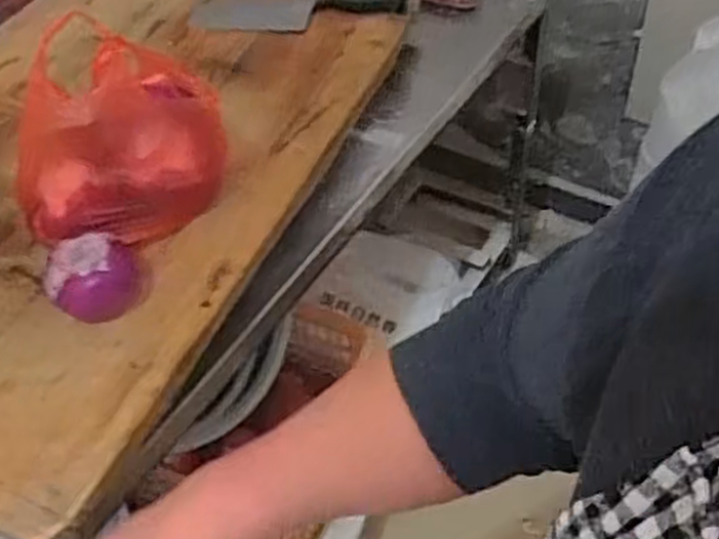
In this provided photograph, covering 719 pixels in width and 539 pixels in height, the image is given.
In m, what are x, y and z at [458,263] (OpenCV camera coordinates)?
(0.195, -0.011, 1.604)

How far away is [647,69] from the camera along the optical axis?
1701mm

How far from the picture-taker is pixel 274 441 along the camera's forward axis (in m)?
0.443

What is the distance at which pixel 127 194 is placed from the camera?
81.6cm

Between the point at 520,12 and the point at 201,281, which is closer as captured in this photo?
the point at 201,281

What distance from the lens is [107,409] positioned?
725mm

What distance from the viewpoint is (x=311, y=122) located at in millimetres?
1002

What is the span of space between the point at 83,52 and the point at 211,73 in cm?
17.8

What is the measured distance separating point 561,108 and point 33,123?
4.090 ft

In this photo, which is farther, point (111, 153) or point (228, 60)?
point (228, 60)

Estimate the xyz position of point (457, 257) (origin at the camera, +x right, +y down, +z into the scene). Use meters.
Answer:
(0.201, -0.024, 1.673)

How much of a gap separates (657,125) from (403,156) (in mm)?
478

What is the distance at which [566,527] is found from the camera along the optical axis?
264 mm

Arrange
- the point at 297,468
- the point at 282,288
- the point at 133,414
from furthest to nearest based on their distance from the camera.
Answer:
the point at 282,288 > the point at 133,414 > the point at 297,468

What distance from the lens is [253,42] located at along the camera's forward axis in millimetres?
1119

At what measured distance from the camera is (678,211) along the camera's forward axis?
0.840 feet

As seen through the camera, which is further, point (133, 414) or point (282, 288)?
point (282, 288)

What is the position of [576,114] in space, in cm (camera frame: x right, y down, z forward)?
(46.5, -33.2, 176.0)

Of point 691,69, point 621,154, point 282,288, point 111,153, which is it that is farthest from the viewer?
point 621,154

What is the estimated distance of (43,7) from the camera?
1209mm

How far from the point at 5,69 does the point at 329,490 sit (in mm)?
912

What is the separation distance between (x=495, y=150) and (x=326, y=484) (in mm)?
1615

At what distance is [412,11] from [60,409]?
0.764 m
